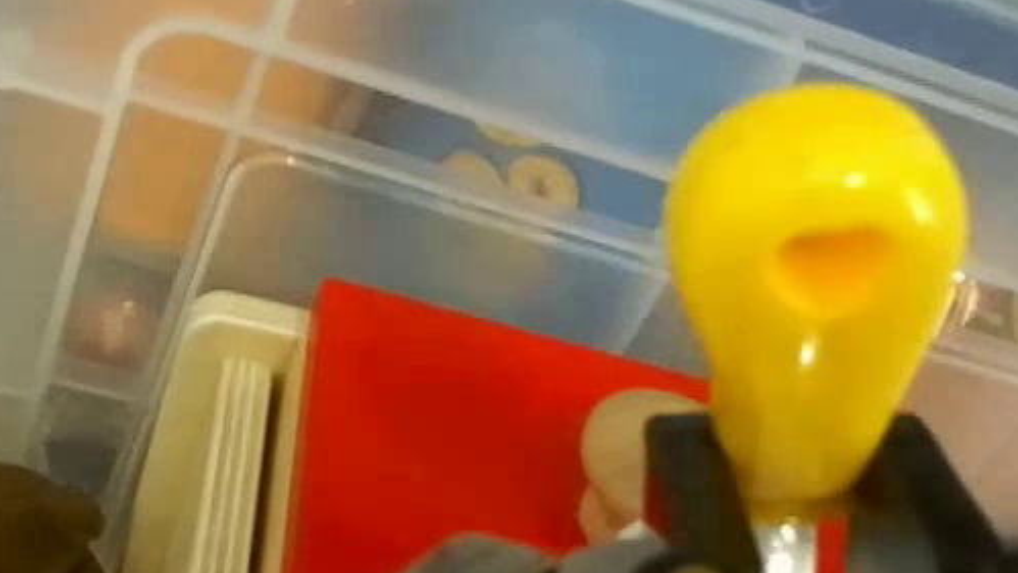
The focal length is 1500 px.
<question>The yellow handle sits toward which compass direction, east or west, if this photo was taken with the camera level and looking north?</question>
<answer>east</answer>
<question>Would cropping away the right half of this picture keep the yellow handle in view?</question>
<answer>no</answer>
